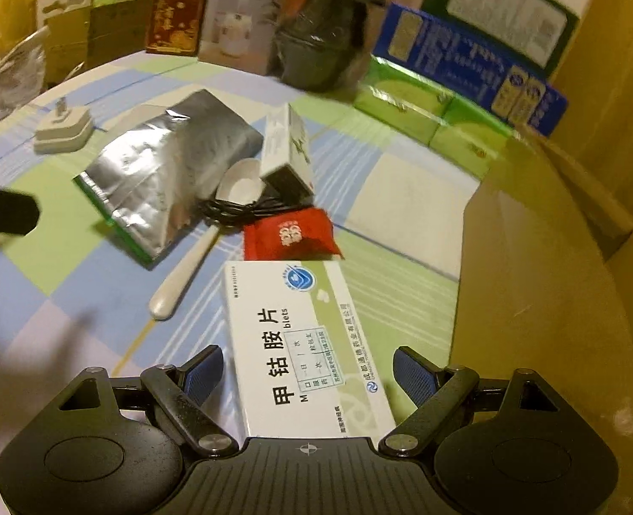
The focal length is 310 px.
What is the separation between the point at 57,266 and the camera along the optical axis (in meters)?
0.15

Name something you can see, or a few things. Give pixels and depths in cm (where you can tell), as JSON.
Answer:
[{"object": "long white box", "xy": [287, 145], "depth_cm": 23.8}, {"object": "white spoon", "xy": [206, 239], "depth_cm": 20.4}, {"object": "white medicine box", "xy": [300, 346], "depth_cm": 14.5}, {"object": "red packet", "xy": [289, 235], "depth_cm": 19.7}, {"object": "silver foil bag", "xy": [160, 166], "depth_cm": 18.6}, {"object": "black cable", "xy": [236, 207]}]

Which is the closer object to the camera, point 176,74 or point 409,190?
point 409,190

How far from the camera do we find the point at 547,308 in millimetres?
110

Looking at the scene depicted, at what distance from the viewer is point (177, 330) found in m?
0.16

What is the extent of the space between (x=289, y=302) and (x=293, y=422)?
6.6 cm

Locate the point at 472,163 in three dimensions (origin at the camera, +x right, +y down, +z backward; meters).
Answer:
(0.219, -0.134, -0.397)

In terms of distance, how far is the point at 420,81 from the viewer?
1.218 feet

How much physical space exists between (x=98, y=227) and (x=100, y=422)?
0.580 feet

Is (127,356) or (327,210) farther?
(327,210)

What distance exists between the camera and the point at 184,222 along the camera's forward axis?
20.0 cm

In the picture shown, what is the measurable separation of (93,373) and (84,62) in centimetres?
117.7

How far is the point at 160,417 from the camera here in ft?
0.23

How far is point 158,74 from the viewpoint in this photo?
1.248ft

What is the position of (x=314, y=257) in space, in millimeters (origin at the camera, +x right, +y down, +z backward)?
(-1, 0, -202)

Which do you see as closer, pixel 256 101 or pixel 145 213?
pixel 145 213

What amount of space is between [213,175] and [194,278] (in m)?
0.09

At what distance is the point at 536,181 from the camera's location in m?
0.17
